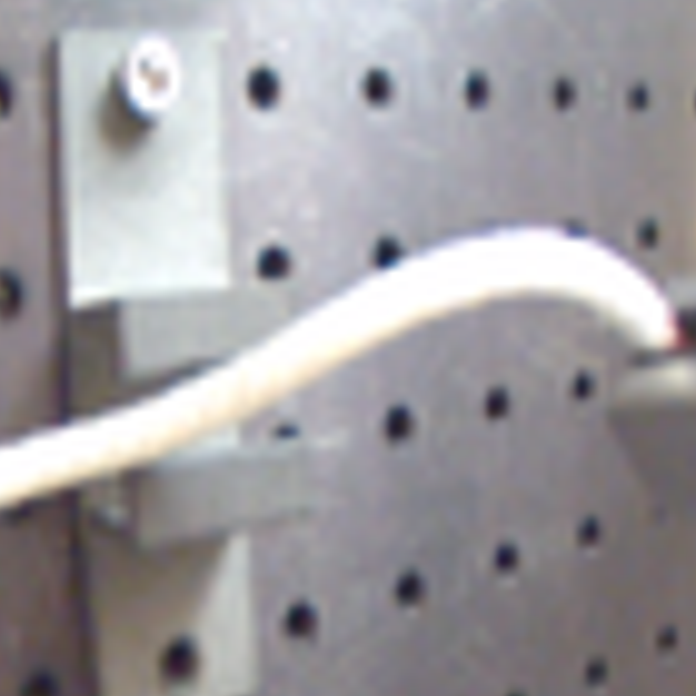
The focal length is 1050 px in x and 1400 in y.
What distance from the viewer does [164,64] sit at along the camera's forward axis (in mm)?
173

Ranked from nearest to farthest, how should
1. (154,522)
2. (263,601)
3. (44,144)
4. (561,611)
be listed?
1. (154,522)
2. (44,144)
3. (263,601)
4. (561,611)

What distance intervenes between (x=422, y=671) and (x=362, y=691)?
14mm

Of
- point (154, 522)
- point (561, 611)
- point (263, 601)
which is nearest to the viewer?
point (154, 522)

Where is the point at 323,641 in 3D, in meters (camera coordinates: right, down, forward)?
(-0.005, 0.042, 0.197)

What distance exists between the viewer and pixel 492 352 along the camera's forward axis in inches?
8.65

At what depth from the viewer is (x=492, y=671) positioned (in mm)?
219

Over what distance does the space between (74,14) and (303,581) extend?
0.289 feet

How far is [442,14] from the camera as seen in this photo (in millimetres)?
214

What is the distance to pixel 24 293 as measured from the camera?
0.169 meters

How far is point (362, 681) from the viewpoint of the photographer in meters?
0.202

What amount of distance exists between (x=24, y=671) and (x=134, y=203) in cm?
6.2

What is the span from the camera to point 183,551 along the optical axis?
0.586 feet

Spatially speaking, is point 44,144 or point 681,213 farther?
point 681,213

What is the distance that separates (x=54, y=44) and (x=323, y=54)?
0.176ft

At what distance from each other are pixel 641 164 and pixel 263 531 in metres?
0.118

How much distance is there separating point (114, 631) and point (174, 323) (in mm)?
45

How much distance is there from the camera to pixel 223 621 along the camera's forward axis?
0.182 m

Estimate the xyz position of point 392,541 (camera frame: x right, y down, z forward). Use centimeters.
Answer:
(0.9, 2.9, 20.6)

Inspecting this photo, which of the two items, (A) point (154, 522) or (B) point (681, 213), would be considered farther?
(B) point (681, 213)

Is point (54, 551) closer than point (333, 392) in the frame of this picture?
Yes

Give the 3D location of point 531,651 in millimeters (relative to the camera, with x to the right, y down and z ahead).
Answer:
(40, 50, 225)

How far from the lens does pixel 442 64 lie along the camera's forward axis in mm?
214
